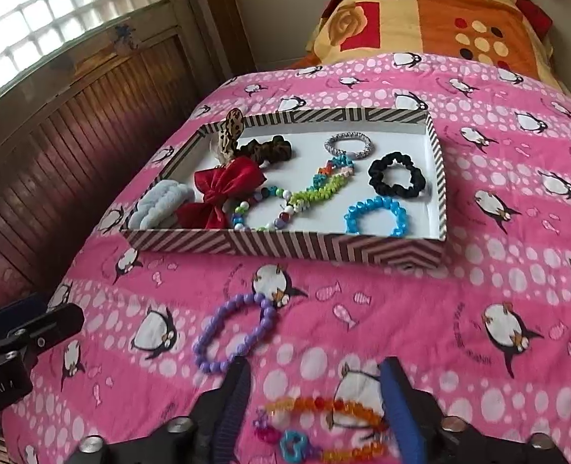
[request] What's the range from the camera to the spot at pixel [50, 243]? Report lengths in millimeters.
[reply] 438 mm.
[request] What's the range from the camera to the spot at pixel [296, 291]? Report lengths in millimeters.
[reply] 246 mm.
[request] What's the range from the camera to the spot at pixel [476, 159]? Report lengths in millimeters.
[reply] 317 mm.
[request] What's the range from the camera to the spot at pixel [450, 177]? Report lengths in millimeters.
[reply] 303 mm.
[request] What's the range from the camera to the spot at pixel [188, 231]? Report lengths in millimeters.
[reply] 275 mm.
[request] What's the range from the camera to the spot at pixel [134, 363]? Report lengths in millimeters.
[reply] 234 mm.
